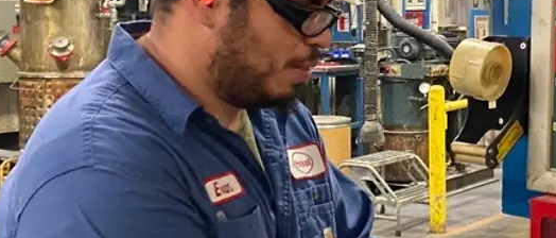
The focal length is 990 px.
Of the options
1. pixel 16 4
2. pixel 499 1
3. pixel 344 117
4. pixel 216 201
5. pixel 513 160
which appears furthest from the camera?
pixel 16 4

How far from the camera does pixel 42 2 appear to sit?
25.4 ft

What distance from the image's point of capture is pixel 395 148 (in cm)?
732

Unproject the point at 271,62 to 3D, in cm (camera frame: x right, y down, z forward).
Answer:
(-1, -8, 149)

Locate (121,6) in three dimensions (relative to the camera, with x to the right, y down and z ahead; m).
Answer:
(-1.23, -0.89, 8.09)

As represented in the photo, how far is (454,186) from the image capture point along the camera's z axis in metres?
7.28

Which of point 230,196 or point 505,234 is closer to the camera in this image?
point 230,196

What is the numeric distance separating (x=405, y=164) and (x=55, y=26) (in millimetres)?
2898

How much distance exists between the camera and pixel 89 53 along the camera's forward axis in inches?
313

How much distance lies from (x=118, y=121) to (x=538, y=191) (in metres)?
0.77

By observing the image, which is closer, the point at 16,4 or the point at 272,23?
the point at 272,23

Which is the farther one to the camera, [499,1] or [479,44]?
[499,1]

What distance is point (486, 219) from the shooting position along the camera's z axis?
6274 millimetres

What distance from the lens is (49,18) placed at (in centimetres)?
790

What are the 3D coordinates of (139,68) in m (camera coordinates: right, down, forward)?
(-0.20, -0.08, 1.52)

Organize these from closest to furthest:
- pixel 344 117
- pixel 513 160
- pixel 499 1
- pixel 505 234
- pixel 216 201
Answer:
1. pixel 216 201
2. pixel 513 160
3. pixel 499 1
4. pixel 505 234
5. pixel 344 117

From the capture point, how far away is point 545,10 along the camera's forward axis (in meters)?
1.68

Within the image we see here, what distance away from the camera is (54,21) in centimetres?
788

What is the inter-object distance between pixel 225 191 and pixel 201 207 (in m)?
0.06

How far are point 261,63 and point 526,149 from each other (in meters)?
0.55

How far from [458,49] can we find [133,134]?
603 millimetres

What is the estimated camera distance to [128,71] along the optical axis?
5.01 feet

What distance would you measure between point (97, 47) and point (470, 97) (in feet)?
21.4
